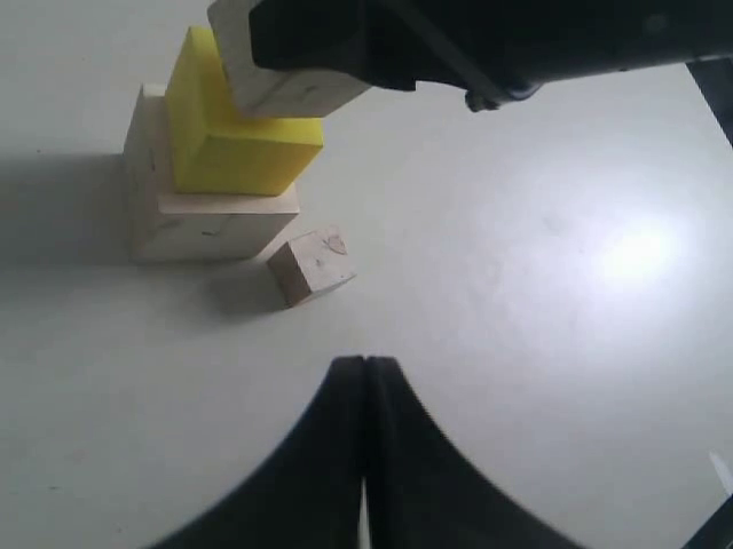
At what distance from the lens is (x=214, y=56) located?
10.70 inches

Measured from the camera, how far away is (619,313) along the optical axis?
0.569 metres

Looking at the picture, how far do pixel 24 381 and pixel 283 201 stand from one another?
170 mm

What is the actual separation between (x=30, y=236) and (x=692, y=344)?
0.619 metres

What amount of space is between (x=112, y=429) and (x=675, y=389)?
20.28 inches

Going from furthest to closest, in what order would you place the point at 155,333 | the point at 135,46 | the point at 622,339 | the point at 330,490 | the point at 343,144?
the point at 622,339 → the point at 343,144 → the point at 135,46 → the point at 155,333 → the point at 330,490

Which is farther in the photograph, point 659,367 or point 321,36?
point 659,367

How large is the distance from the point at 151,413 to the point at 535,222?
39.1cm

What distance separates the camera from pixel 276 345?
0.384m

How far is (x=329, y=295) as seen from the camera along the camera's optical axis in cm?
41.7

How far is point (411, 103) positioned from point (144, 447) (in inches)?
14.52

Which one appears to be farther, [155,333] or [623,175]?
[623,175]

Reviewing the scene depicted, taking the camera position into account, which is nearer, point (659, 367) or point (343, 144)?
point (343, 144)

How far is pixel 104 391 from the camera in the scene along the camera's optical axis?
1.065ft

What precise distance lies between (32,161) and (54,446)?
0.170 metres

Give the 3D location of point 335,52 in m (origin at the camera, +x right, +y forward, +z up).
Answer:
(-0.010, 0.195, 0.068)

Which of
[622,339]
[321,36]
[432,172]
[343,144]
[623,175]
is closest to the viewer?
[321,36]

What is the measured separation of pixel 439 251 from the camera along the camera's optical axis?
485mm

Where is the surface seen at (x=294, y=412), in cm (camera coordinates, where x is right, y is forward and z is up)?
(-4.6, 37.4, -10.8)

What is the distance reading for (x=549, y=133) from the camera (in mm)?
623

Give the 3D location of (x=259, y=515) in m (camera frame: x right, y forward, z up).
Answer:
(-0.012, 0.064, -0.030)

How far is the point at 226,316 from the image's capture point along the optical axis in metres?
0.374

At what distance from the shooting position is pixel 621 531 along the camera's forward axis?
1.538ft
